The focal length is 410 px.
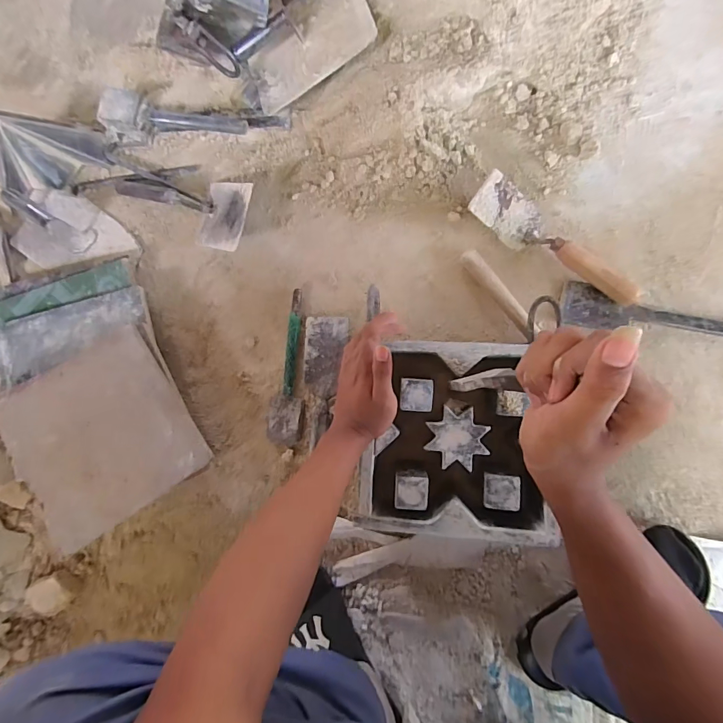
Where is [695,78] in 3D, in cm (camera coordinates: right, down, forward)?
(50.0, -42.4, 60.9)

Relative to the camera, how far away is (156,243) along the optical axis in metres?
0.715

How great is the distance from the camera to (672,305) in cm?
58.4

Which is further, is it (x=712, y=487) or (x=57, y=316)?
(x=57, y=316)

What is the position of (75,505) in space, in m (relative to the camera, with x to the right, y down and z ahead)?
(-0.422, 0.212, 0.598)

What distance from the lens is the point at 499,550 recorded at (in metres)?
0.590

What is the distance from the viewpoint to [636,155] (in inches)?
24.16

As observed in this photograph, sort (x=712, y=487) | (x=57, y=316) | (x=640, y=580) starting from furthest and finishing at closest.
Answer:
(x=57, y=316) → (x=712, y=487) → (x=640, y=580)

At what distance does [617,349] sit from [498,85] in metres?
0.602

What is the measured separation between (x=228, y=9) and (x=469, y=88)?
0.360m

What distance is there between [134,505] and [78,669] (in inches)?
14.02

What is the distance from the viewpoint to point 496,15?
566 mm

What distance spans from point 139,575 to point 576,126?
0.980 metres

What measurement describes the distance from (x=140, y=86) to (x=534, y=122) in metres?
0.678

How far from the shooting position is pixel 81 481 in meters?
0.601

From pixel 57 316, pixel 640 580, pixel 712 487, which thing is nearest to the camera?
pixel 640 580

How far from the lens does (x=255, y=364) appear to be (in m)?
0.668

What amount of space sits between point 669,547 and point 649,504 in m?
0.059

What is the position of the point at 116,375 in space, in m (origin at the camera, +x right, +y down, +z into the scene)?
(-0.365, 0.020, 0.605)

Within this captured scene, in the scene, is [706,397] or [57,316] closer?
[706,397]

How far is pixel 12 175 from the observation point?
713 mm

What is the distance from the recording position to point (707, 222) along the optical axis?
589 mm
